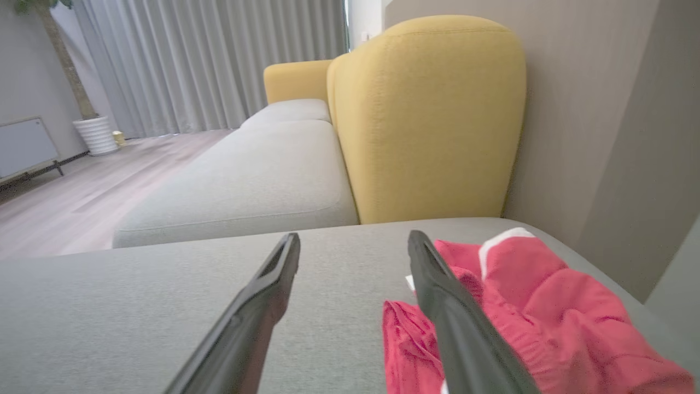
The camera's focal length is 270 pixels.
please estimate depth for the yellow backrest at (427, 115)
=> 18.2 inches
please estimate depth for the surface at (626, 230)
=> 16.0 inches
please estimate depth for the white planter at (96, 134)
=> 106.7 inches
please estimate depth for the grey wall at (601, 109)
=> 14.7 inches
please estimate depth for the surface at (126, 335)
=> 10.5 inches
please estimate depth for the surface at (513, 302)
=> 7.7 inches
